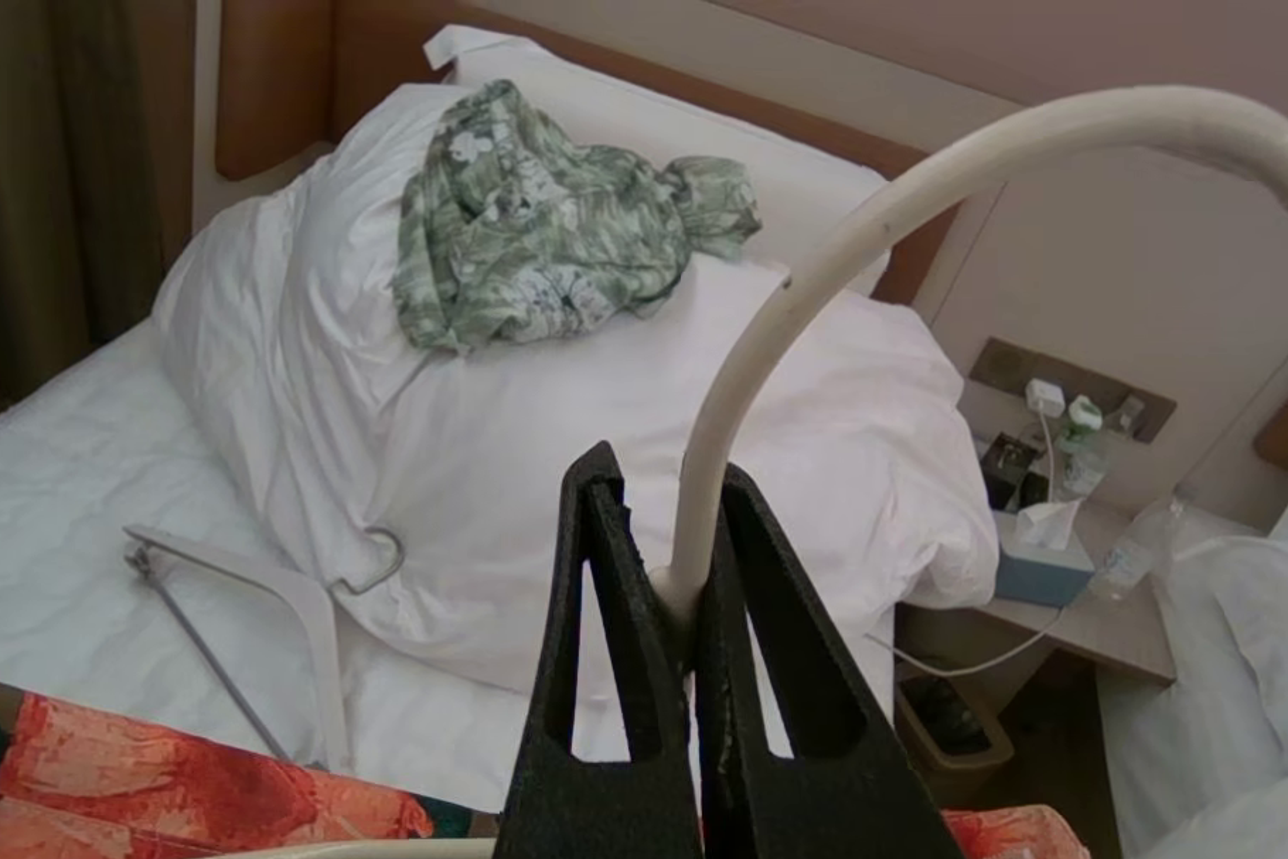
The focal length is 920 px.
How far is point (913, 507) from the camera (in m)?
1.114
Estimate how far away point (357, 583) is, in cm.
100.7
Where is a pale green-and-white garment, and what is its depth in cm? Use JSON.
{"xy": [534, 212], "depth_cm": 98.0}
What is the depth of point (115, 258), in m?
1.926
